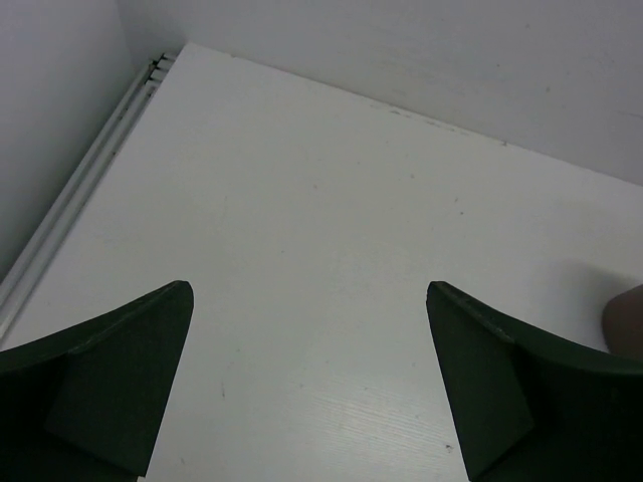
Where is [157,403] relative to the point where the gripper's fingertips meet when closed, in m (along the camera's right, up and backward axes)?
(-0.046, -0.032, 0.029)

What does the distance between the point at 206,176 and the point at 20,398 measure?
0.580m

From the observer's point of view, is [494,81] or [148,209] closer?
[148,209]

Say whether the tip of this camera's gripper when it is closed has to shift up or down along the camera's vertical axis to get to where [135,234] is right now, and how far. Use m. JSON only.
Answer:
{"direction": "up", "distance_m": 0.033}

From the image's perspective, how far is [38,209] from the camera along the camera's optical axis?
580 millimetres

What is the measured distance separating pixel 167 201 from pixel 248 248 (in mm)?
141

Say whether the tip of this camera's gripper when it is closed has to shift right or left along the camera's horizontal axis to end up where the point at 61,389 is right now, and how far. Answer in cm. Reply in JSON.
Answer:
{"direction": "left", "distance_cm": 4.6}

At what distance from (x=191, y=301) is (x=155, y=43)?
0.781 meters

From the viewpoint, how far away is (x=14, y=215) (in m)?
0.536

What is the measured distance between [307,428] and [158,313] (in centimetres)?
41.7

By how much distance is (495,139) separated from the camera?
2.583 feet

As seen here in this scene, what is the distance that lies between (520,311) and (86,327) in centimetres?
66.0

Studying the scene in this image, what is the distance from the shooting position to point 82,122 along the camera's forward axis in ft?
2.138

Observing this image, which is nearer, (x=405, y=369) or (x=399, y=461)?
(x=399, y=461)

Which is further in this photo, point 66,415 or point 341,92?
point 341,92

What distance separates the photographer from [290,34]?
0.686m

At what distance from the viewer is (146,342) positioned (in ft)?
0.370

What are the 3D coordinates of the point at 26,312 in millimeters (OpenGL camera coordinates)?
(-364, -81, -474)

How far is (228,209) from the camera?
0.598 meters

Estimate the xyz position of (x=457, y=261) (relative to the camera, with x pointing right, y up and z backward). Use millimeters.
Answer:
(220, -25, -648)

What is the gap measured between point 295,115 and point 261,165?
133 mm

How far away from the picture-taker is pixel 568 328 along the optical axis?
63.7 cm

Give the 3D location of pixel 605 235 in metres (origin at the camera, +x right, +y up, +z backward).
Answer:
(0.546, 0.021, -0.754)

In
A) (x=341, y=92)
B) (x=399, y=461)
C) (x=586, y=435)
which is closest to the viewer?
(x=586, y=435)

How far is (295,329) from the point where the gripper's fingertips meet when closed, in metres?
0.400

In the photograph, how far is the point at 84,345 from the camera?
8.6 centimetres

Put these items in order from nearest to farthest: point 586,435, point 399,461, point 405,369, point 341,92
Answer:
1. point 586,435
2. point 399,461
3. point 405,369
4. point 341,92
